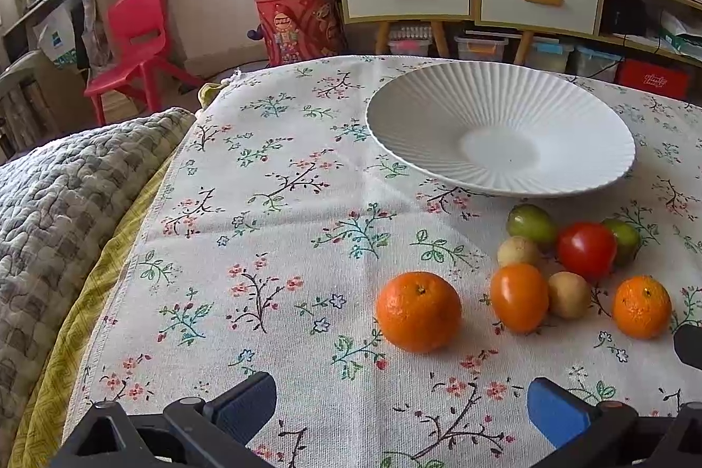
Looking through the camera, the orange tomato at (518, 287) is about 19.8 centimetres away.
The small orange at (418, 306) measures 4.2 centimetres across.
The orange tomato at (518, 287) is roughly 3.1 centimetres across.
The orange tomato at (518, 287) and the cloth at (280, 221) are 16.6 centimetres apart.
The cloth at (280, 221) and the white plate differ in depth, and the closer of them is the cloth.
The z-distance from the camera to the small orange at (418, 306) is 18.3 centimetres.
